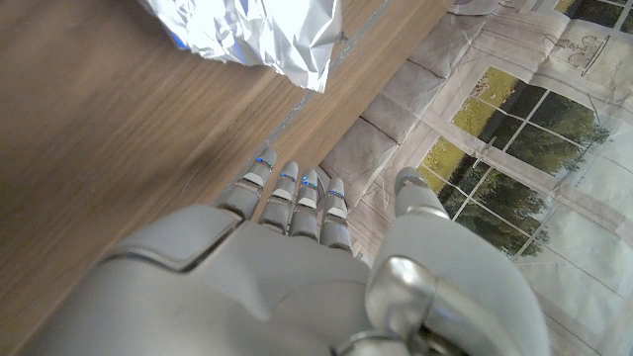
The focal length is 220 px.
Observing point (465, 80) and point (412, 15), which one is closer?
point (412, 15)

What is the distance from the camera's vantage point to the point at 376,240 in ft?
1.709

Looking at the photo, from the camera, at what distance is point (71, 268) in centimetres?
16.8

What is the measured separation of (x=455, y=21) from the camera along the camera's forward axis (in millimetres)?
571

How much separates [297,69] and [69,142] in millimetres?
135

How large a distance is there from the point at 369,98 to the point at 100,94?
0.485 meters

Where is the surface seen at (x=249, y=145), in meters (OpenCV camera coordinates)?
(-0.081, -0.042, 0.250)

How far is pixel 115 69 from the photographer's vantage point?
0.115 m

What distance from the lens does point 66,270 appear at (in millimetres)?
166

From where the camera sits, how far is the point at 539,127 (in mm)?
467

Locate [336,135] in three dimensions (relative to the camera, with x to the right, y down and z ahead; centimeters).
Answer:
(3.7, -10.4, 49.9)

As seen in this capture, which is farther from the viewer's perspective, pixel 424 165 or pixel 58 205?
pixel 424 165

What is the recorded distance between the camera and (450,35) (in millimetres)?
559

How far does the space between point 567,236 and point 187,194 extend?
646 mm

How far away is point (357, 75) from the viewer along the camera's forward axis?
37.2 cm

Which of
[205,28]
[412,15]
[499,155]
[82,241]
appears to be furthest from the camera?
[499,155]

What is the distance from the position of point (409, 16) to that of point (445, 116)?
23.4 centimetres

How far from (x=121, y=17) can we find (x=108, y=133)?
61mm

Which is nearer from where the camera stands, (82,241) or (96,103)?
(96,103)

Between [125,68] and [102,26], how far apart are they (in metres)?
0.020

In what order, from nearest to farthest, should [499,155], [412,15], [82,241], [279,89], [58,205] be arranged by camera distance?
[58,205] → [82,241] → [279,89] → [412,15] → [499,155]

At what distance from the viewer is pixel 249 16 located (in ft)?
0.395

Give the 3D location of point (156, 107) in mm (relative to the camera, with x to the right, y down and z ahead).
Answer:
(-106, -47, 143)
